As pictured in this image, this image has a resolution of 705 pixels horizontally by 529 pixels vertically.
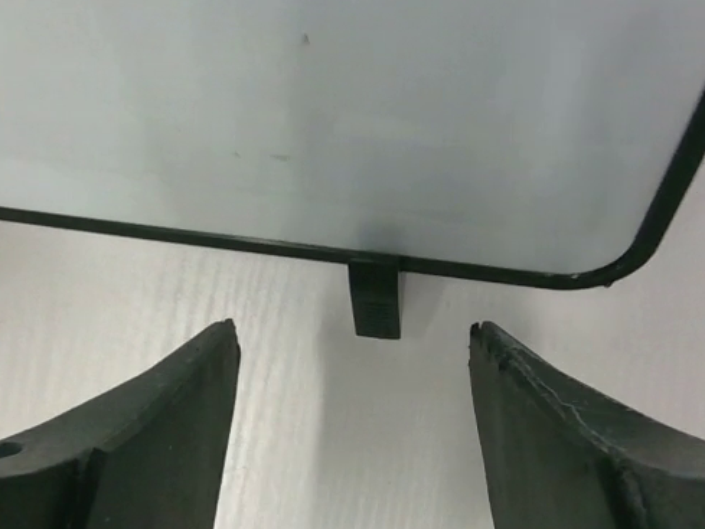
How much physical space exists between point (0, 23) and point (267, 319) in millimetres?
106

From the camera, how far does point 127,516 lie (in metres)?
0.082

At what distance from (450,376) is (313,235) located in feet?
0.205

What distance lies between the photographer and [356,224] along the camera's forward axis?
0.160m

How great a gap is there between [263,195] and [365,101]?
4.2cm

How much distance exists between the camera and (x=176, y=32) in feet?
0.412

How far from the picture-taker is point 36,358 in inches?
8.09

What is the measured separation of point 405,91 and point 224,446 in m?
0.083

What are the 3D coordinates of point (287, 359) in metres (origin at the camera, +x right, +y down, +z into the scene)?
(-0.020, 0.030, 0.196)

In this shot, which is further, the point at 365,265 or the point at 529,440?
the point at 365,265

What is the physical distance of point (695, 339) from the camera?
182mm

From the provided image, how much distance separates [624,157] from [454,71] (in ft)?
0.132

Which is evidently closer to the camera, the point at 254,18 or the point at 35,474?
the point at 35,474

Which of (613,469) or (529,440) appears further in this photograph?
(529,440)

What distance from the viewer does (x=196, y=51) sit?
128 mm

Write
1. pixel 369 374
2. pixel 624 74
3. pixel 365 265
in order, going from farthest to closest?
pixel 369 374
pixel 365 265
pixel 624 74

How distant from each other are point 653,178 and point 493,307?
0.232 ft

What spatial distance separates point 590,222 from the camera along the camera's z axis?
143 mm

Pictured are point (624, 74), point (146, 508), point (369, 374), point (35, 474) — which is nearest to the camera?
point (35, 474)

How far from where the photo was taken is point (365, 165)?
0.468 feet

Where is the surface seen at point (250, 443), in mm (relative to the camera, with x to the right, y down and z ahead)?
(-32, 56, 195)

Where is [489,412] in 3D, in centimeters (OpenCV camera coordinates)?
(2.9, 3.2, 13.2)

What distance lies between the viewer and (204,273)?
0.661 ft
